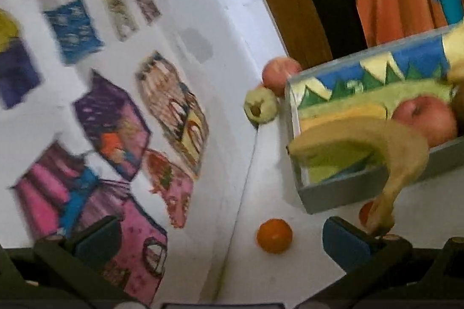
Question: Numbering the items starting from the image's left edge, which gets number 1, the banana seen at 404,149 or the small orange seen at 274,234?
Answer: the small orange

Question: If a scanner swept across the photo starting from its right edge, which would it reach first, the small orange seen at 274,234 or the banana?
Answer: the banana

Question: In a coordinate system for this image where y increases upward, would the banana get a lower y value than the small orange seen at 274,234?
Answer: no

